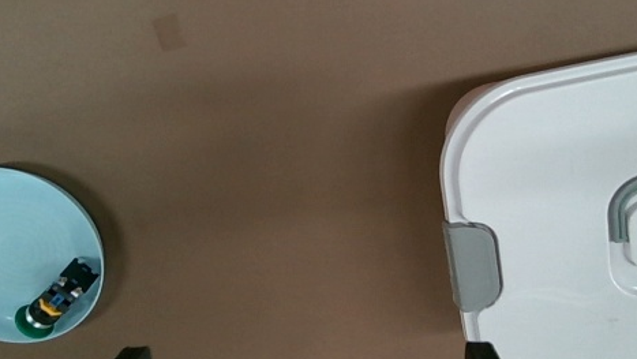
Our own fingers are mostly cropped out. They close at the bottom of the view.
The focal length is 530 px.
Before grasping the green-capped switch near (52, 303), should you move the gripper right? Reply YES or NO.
NO
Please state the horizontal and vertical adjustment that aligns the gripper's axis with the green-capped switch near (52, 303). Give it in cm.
left 26.6; down 10.8
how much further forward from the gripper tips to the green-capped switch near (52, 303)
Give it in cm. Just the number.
32.1
